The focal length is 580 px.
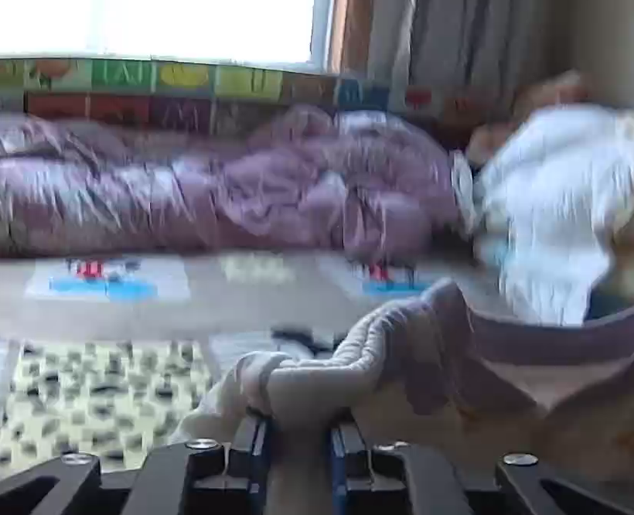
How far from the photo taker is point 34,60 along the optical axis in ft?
4.33

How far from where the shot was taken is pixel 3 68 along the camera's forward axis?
1.30 m

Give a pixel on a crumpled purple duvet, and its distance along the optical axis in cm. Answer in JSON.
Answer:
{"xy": [141, 199], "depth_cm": 122.0}

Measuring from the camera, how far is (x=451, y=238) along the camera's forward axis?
1.39 m

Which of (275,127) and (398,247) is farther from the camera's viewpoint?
(275,127)

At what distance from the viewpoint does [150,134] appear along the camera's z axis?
1.46 metres

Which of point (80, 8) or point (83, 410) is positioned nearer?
point (83, 410)

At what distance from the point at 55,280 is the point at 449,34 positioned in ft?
4.32

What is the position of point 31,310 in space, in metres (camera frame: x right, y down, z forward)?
(-0.472, 0.084, 0.868)

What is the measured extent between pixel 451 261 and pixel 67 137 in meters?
0.98

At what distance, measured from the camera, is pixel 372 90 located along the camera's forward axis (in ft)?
5.33

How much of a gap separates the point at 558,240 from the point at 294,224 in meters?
0.59

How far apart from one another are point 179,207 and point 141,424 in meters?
0.69

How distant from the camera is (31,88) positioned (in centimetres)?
134.1

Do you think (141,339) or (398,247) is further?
(398,247)

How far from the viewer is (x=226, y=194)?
4.286 feet

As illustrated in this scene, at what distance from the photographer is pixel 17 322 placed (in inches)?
32.23

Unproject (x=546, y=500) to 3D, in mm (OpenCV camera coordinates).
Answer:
(35, 36, 77)
